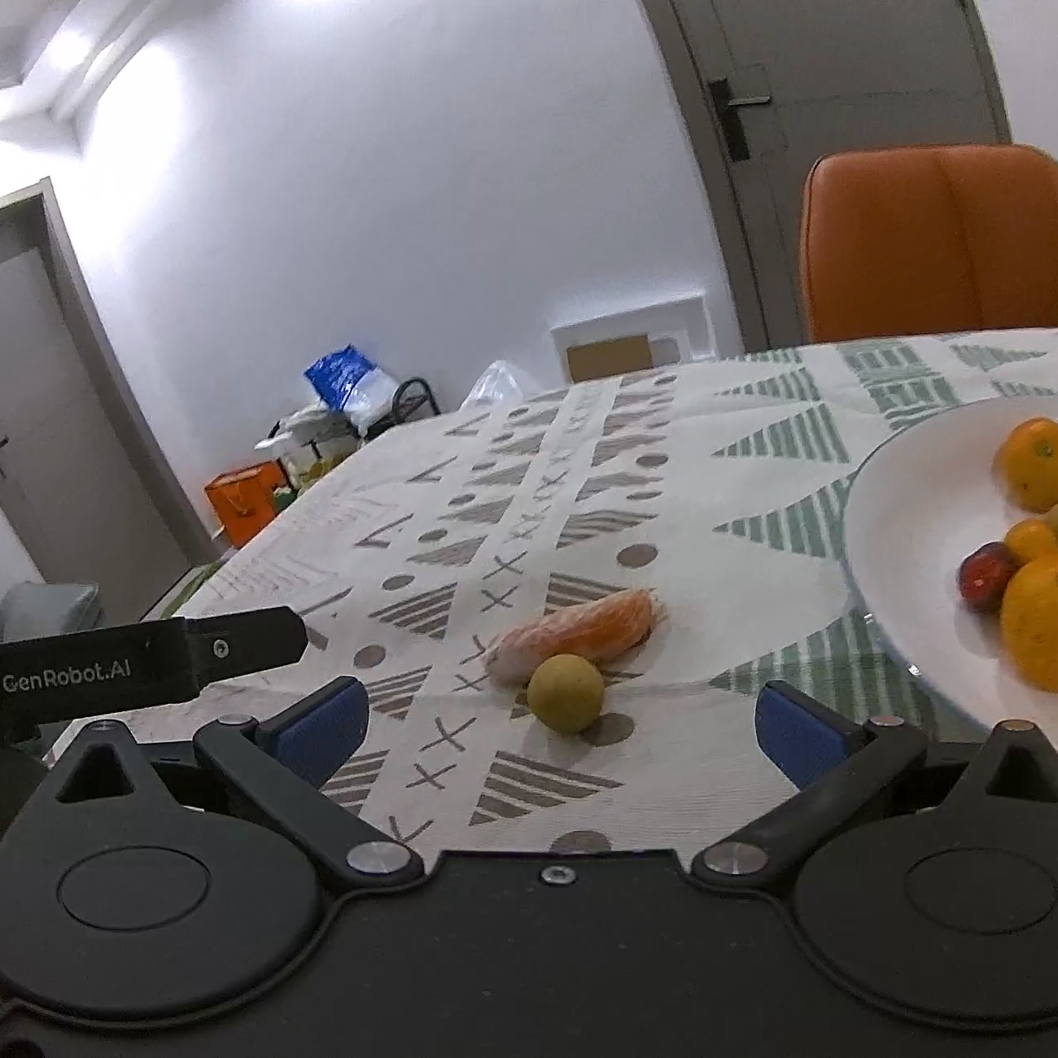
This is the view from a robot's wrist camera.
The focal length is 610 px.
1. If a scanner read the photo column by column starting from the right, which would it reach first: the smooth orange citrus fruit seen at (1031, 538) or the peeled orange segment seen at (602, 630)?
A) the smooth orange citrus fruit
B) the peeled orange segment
A
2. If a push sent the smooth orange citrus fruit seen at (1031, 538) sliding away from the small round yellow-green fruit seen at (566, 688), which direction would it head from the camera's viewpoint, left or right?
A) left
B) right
B
